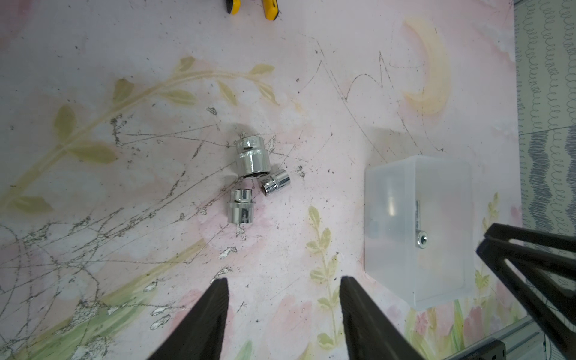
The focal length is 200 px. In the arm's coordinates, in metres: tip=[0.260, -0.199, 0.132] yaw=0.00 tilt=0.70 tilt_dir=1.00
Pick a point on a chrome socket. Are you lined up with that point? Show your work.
Chrome socket: at (253, 159)
Spot straight below the gripper: (236, 242)
Offset right in the image ≈ 0.007 m
Offset up in the image ≈ 0.072 m
Image right, in the arm's axes = (cos(yaw), sin(yaw)) = (cos(0.00), sin(0.00)) = (1.000, 0.000)
Image up, in the arm's axes = (-sin(yaw), cos(yaw)) = (0.000, 1.000)
Move = offset right · image right + offset up · image up = 0.007 · (1.000, 0.000) + 0.072 · (0.000, 1.000) = (0.007, 0.072) m
Target = tip + move = (0.260, -0.199) + (0.007, 0.072) = (0.267, -0.127) m
Distance to move = √(0.007² + 0.072²) = 0.072 m
Lined up (within 0.02 m)? 0.072 ≥ 0.02, so no
